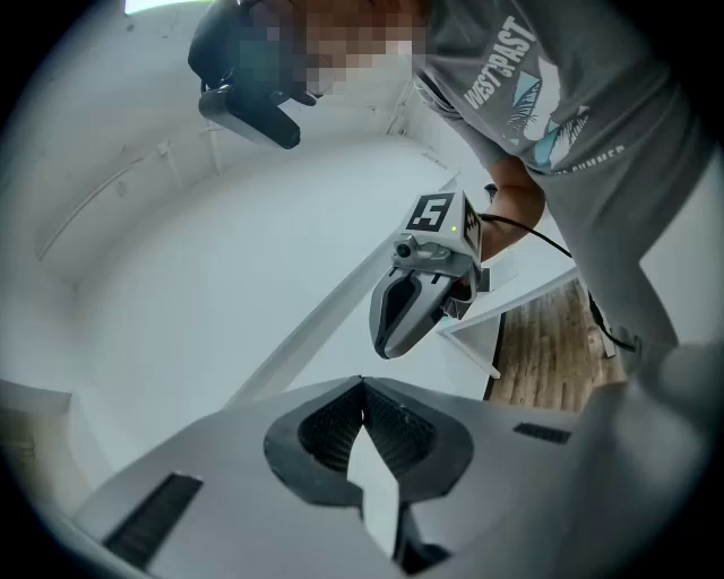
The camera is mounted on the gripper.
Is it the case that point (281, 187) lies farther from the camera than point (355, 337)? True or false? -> true
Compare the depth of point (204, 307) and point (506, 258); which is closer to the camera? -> point (204, 307)
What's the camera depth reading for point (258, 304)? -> 30.6 in
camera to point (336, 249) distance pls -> 42.0 in
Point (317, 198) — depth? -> 48.3 in
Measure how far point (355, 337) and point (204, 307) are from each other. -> 33.3 in
